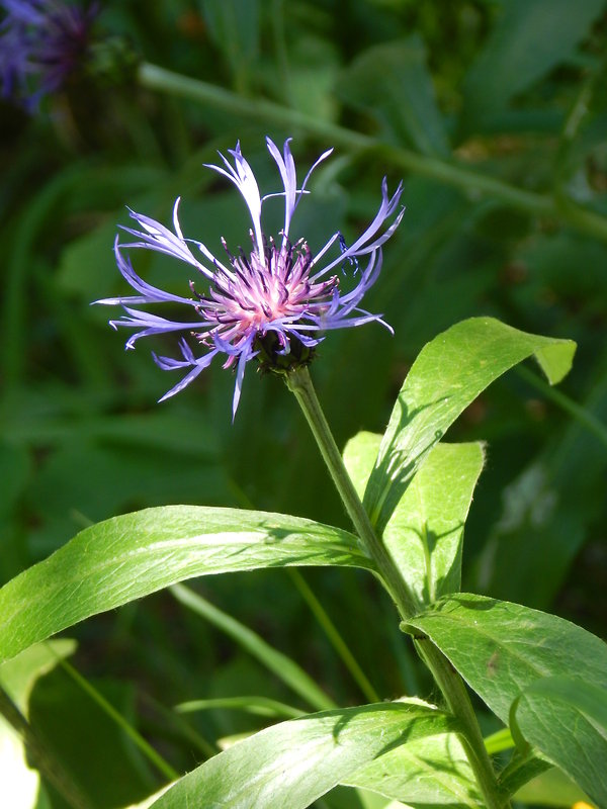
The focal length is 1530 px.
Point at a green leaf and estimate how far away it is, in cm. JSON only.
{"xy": [449, 396], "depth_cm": 29.7}
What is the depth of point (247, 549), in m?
0.284
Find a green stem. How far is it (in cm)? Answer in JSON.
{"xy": [348, 487], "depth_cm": 28.3}
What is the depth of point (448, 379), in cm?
30.2
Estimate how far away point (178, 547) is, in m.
0.286
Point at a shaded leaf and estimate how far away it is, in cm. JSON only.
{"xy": [425, 512], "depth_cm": 32.1}
